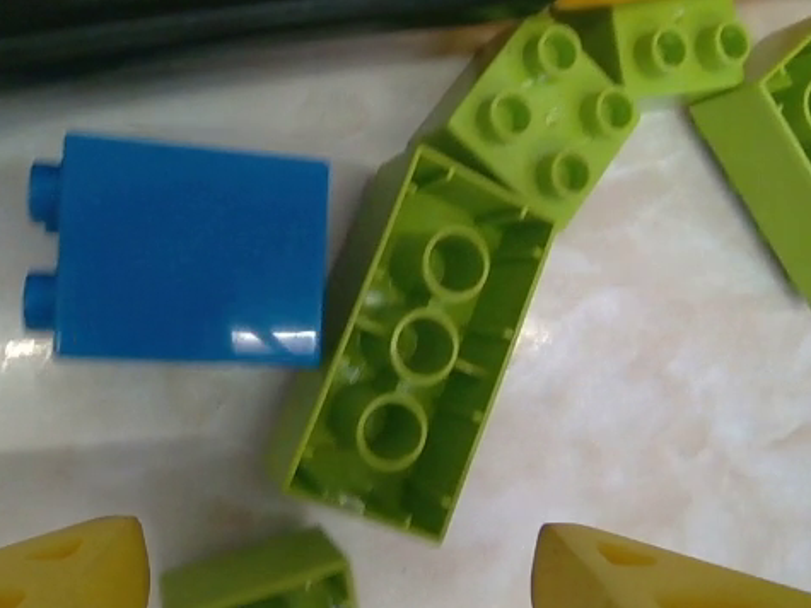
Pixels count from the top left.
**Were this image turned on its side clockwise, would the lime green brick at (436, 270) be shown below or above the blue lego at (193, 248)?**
Below.

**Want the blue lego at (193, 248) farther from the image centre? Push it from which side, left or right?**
Right.

